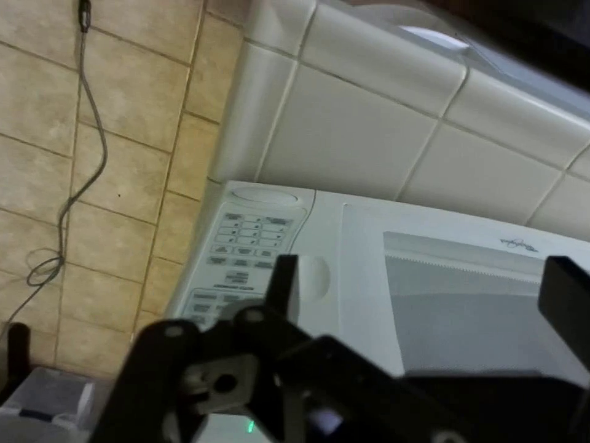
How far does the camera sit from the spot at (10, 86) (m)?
1.409
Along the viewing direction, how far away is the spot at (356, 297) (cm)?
34.7
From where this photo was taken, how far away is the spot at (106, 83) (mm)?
1386
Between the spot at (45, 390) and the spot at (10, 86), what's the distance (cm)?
137.5
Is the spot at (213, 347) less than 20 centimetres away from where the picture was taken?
yes
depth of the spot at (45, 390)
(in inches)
83.1
